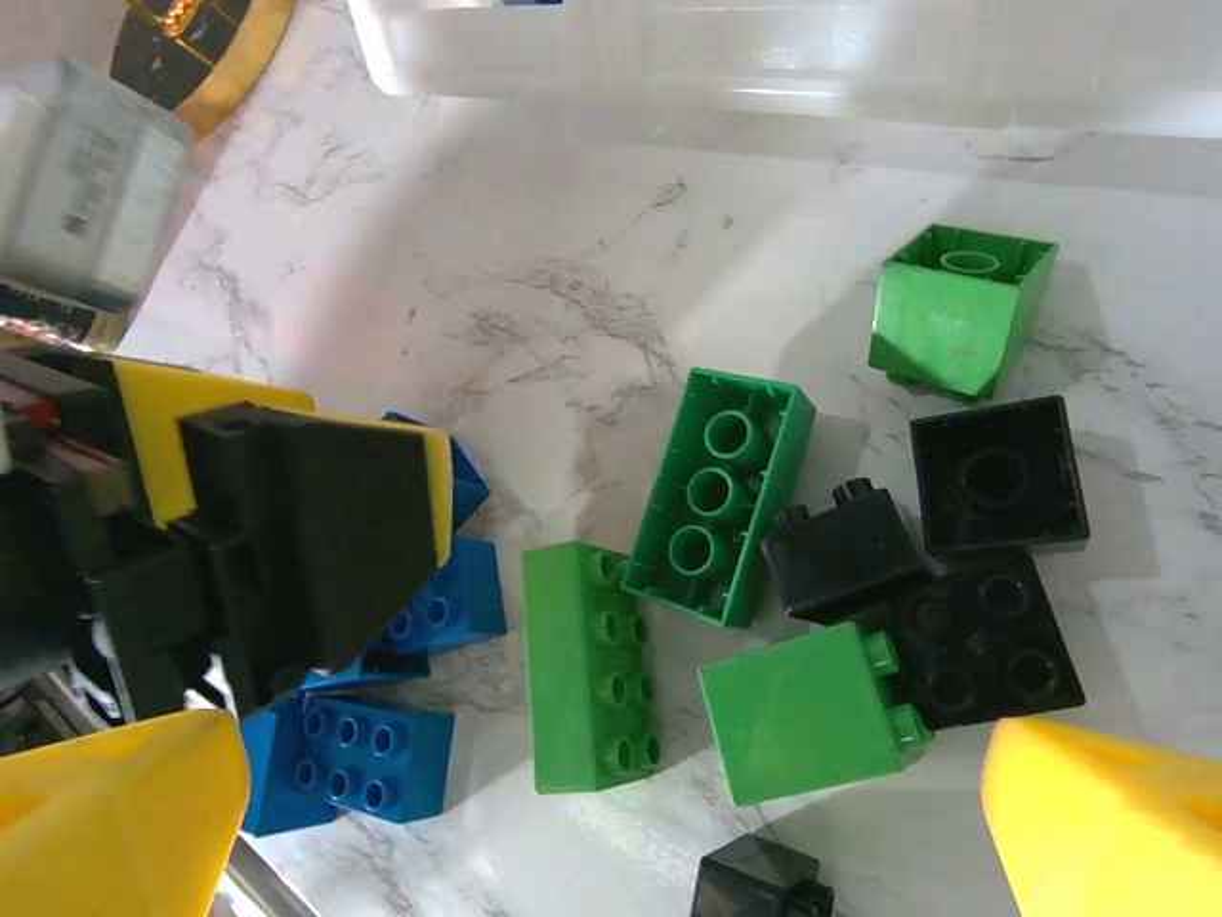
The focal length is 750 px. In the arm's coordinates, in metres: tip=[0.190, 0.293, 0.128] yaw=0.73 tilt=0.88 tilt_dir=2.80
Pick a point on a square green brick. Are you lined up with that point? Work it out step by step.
Square green brick: at (804, 717)
Going straight down, the gripper lands at: (808, 735)
Offset right in the picture ≈ -0.001 m
Offset up in the picture ≈ 0.003 m
Picture right, in the arm's axes = (cos(yaw), sin(yaw)) = (cos(0.73), sin(0.73)) = (0.745, 0.667)
Picture up, in the arm's axes = (-sin(yaw), cos(yaw)) = (-0.667, 0.745)
Move = offset right · picture right + offset up · picture up = -0.001 · (0.745, 0.667) + 0.003 · (-0.667, 0.745) = (-0.003, 0.002) m
Target = tip + move = (0.190, 0.293) + (-0.003, 0.002) = (0.187, 0.295) m
Length of the move = √((-0.003)² + 0.002²) = 0.004 m
Lined up (within 0.02 m)? 0.004 < 0.02, so yes
